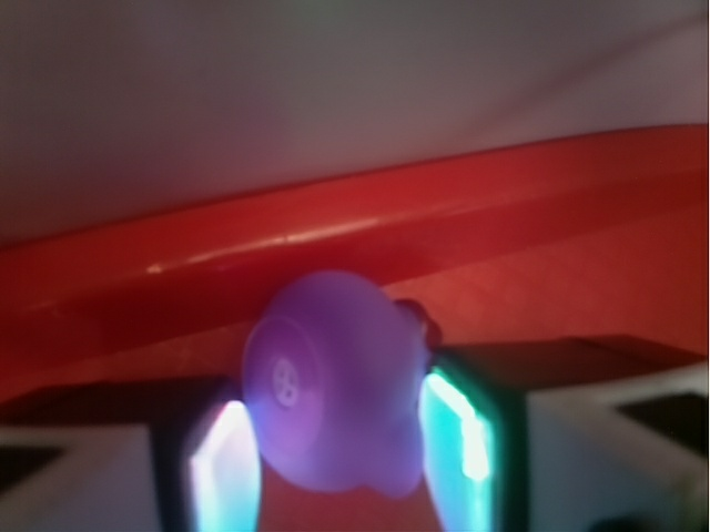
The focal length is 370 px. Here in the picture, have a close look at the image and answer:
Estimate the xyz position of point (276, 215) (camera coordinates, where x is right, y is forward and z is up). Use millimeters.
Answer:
(-10, 61, 9)

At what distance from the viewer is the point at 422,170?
0.07 meters

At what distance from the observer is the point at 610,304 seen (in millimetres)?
86

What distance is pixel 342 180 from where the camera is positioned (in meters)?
0.06

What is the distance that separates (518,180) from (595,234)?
0.121 ft

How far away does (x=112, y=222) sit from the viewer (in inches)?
2.26

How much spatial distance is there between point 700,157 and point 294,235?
10.3 centimetres

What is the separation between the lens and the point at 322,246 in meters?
0.06

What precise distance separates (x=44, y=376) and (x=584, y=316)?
115 mm

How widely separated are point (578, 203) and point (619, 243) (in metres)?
0.03

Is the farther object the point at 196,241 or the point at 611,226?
the point at 611,226

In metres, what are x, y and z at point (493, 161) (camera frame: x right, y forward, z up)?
(0.030, 0.069, 0.021)

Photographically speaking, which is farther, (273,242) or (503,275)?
(503,275)

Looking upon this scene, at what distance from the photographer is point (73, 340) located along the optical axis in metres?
0.06

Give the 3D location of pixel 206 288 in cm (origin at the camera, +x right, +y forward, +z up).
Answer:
(-2.2, 6.2, -0.3)

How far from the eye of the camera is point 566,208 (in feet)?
0.25

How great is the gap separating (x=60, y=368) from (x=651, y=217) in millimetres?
144

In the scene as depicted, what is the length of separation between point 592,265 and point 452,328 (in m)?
0.04

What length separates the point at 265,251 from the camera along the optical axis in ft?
0.20

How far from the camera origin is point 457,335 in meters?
0.08

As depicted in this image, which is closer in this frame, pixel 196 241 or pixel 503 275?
pixel 196 241
